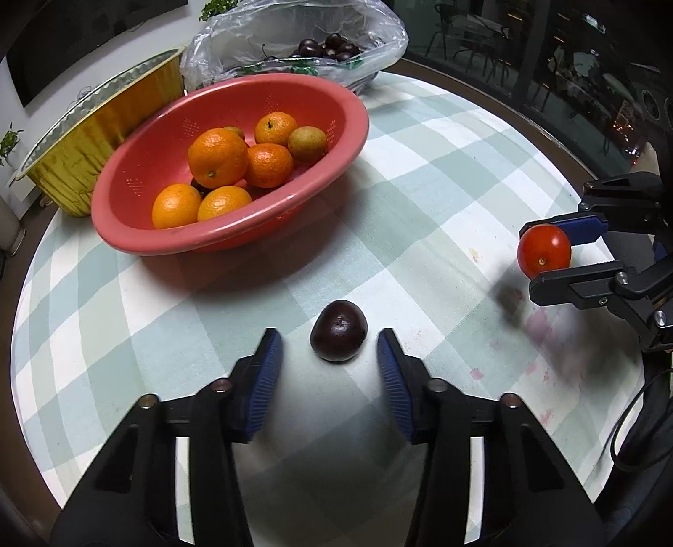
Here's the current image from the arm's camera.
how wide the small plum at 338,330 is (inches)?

0.9

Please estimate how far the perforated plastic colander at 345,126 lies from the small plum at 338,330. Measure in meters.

0.113

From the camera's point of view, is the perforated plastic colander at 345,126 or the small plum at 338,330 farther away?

perforated plastic colander

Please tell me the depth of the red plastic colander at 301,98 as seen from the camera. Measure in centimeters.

18.1

